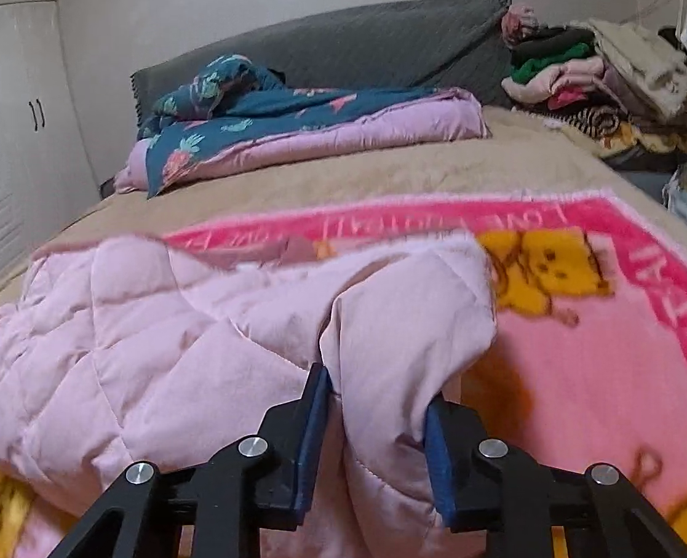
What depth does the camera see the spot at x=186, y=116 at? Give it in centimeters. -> 133 cm.
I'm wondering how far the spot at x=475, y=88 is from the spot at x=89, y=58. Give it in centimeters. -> 253 cm.
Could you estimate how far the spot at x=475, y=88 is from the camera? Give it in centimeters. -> 158 cm.
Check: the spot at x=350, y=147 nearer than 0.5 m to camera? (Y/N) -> N.
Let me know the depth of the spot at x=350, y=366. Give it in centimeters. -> 10 cm.
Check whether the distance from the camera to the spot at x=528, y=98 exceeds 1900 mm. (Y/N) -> N.
